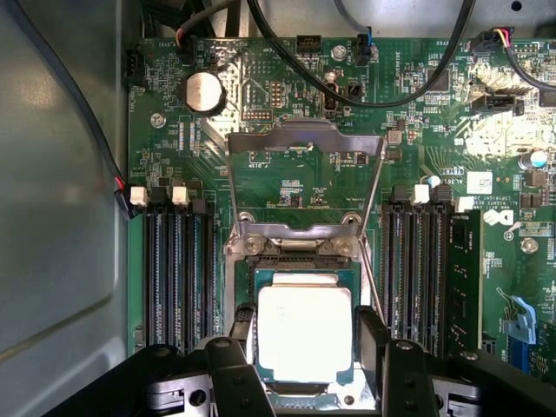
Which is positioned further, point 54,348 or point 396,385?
point 54,348

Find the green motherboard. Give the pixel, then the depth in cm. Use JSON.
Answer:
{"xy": [295, 187], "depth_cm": 17.9}

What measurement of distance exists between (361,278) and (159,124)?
5.23 inches

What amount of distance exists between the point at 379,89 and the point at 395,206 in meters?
0.063

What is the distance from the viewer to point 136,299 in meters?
0.180

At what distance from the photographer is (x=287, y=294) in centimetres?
14.5

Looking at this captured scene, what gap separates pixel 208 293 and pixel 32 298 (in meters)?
0.079

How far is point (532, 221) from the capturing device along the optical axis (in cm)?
17.7

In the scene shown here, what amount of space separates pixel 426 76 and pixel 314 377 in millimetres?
157

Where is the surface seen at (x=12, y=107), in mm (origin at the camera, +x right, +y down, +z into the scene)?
(-84, -33, 107)

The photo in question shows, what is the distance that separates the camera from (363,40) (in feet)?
0.528

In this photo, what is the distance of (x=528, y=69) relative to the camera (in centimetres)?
17.6

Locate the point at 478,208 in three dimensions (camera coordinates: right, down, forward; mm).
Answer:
(105, -2, 177)

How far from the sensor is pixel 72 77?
0.132m

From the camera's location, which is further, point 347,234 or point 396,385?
point 347,234

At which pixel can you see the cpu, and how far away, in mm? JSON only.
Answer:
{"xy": [304, 335], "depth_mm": 143}

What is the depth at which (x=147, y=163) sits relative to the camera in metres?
0.181

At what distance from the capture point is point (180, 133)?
0.180 metres
